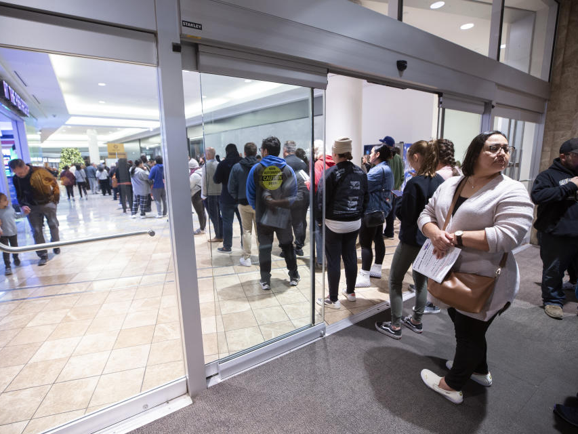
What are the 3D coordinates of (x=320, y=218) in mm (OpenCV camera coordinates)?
(268, 14, 2555)

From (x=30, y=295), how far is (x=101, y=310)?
1.11m

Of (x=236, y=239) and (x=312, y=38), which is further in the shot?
(x=236, y=239)

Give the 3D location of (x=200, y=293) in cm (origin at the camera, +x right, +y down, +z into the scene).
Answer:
(-104, 89, 334)

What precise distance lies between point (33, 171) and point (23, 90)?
12.1ft

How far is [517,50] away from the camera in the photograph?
471 centimetres

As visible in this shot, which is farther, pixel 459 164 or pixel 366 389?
pixel 459 164

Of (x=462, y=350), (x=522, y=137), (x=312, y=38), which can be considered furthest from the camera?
(x=522, y=137)

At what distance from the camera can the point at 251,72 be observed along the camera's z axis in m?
1.86

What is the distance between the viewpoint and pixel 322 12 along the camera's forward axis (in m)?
2.04

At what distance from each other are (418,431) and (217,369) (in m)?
1.29

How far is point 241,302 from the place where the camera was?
2925 mm

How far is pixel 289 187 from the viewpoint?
2.59 metres

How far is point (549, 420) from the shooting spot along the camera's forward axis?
171cm

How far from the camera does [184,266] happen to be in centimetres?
173

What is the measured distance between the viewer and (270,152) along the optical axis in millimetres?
2413

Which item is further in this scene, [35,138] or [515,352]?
[35,138]

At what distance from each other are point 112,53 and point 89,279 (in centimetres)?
350

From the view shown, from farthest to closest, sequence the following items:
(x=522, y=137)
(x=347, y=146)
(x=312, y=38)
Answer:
(x=522, y=137) → (x=347, y=146) → (x=312, y=38)

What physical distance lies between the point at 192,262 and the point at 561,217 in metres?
3.31

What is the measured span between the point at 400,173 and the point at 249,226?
3003 mm

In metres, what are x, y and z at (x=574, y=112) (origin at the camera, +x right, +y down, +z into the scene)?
(4.37, -1.60, 4.64)

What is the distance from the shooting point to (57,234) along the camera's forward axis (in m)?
3.87
